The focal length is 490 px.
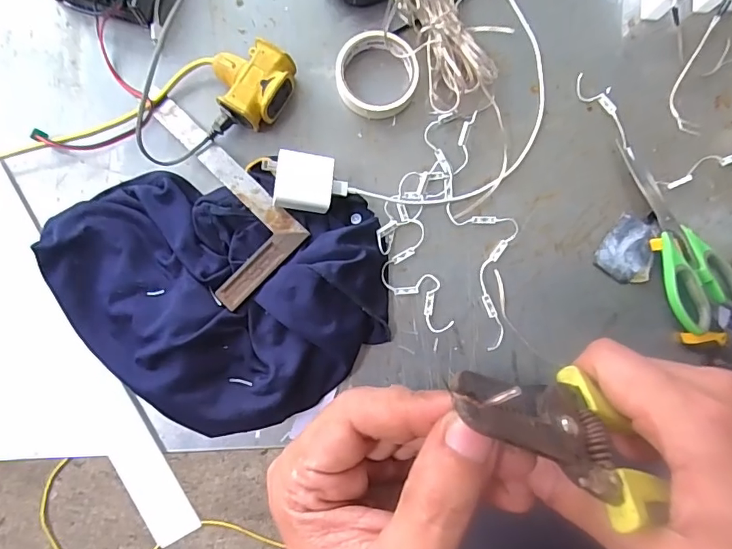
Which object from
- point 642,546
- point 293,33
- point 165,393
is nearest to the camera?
point 642,546

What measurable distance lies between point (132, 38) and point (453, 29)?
36.8cm

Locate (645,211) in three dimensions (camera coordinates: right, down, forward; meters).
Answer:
(0.314, -0.071, 0.550)

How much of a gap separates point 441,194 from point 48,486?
1.350 metres

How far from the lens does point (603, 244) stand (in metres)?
0.551

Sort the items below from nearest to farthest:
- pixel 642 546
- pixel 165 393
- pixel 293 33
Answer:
pixel 642 546 → pixel 165 393 → pixel 293 33

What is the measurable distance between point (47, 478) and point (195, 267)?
116.2cm

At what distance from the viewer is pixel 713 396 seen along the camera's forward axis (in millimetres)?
177

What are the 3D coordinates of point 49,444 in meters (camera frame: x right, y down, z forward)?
(-0.347, 0.187, 0.538)

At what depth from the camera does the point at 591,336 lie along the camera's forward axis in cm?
53.1

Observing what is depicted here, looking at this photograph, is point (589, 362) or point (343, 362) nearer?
point (589, 362)

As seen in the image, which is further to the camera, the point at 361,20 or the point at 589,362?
the point at 361,20

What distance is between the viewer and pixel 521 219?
0.547 metres

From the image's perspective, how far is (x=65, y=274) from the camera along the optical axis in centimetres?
51.0

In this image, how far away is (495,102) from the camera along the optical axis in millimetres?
543

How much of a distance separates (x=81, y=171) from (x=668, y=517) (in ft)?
1.985

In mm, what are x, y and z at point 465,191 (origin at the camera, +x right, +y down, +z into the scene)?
(111, -93, 547)

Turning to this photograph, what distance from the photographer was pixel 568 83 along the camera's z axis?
55.9 cm

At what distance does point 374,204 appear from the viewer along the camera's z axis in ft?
1.779

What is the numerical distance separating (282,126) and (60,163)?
253 millimetres

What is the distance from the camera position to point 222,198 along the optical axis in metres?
0.519

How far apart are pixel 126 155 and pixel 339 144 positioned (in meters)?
0.238
